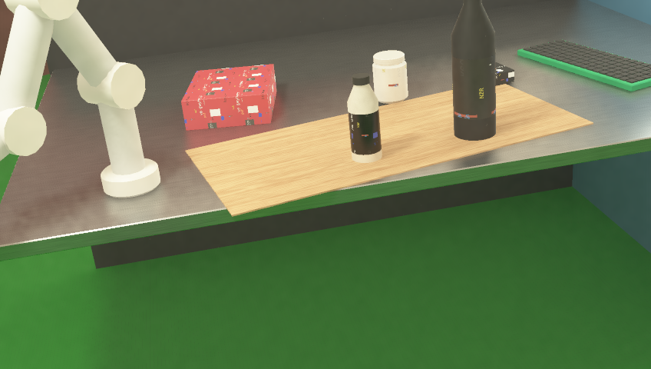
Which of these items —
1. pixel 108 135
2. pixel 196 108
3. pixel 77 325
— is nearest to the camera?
pixel 108 135

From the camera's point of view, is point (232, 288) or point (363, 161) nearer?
point (363, 161)

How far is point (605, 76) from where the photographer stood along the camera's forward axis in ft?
5.591

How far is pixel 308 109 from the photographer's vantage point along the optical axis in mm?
1731

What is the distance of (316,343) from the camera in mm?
2021

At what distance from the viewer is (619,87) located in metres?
1.670

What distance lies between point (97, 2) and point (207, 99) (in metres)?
0.703

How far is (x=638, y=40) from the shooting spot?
77.36 inches

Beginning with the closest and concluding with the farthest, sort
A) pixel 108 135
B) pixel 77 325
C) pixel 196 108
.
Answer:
pixel 108 135
pixel 196 108
pixel 77 325

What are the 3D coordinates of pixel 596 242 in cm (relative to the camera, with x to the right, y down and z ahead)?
(76.6, 16.4, 233.7)

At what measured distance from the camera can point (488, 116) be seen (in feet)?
4.823

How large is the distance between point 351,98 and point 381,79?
0.298 metres

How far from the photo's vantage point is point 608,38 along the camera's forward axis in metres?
2.006

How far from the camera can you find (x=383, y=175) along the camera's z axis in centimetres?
138.2

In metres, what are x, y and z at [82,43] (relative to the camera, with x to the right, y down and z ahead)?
(-0.374, -0.217, 1.273)

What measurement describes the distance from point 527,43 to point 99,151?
3.488 ft

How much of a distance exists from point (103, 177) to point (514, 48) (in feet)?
3.526

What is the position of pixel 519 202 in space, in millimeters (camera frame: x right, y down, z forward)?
(612, 57, 2607)

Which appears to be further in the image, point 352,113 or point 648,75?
point 648,75

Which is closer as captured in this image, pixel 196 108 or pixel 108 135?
pixel 108 135

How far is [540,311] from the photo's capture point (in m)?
2.054

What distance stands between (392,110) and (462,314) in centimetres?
65.8

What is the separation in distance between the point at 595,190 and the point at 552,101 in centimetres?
97.4
